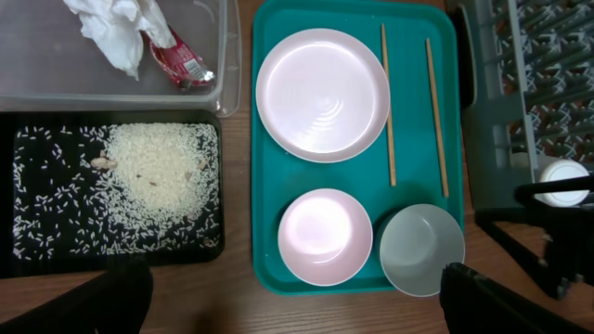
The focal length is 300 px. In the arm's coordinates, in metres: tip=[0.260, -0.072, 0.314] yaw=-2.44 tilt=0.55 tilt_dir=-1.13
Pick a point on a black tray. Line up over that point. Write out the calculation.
Black tray: pixel (65, 263)
Spot straight below the gripper: (260, 209)
Offset right in the image ≈ -0.239 m
Offset up in the image ≈ -0.066 m
Image right, in the arm's axes = (cos(yaw), sin(yaw)) = (cos(-2.44), sin(-2.44)) = (-0.764, -0.645)
Image up, in the arm's axes = (-sin(yaw), cos(yaw)) = (0.645, -0.764)
Move = offset right * image right + offset up * image up = -0.239 * (-0.764, -0.645) + (-0.066) * (0.645, -0.764) = (0.140, 0.205) m
Goal = tip + move = (0.260, -0.072) + (0.140, 0.205) = (0.400, 0.133) m
Distance to move = sqrt(0.140^2 + 0.205^2) = 0.248 m
Lined up before moving (within 0.02 m)? 0.248 >= 0.02, so no
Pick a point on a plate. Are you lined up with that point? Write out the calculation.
Plate: pixel (322, 87)
Spot straight below the gripper: (260, 209)
Offset right in the image ≈ 0.084 m
Offset up in the image ≈ 0.171 m
Image right, in the arm's axes = (cos(yaw), sin(yaw)) = (cos(-2.44), sin(-2.44)) = (-0.764, -0.645)
Image up, in the arm's axes = (-sin(yaw), cos(yaw)) = (0.645, -0.764)
Move = offset right * image right + offset up * image up = 0.084 * (-0.764, -0.645) + 0.171 * (0.645, -0.764) = (0.046, -0.185) m
Goal = tip + move = (0.260, -0.072) + (0.046, -0.185) = (0.306, -0.257) m
Distance to move = sqrt(0.046^2 + (-0.185)^2) = 0.191 m
Lined up (within 0.02 m)? 0.191 >= 0.02, so no
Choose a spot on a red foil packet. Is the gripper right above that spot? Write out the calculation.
Red foil packet: pixel (182, 64)
Spot straight below the gripper: (260, 209)
Offset right in the image ≈ -0.105 m
Offset up in the image ≈ 0.189 m
Image right, in the arm's axes = (cos(yaw), sin(yaw)) = (cos(-2.44), sin(-2.44)) = (-0.764, -0.645)
Image up, in the arm's axes = (-sin(yaw), cos(yaw)) = (0.645, -0.764)
Move = offset right * image right + offset up * image up = -0.105 * (-0.764, -0.645) + 0.189 * (0.645, -0.764) = (0.202, -0.077) m
Goal = tip + move = (0.260, -0.072) + (0.202, -0.077) = (0.462, -0.149) m
Distance to move = sqrt(0.202^2 + (-0.077)^2) = 0.216 m
Lined up (within 0.02 m)? 0.216 >= 0.02, so no
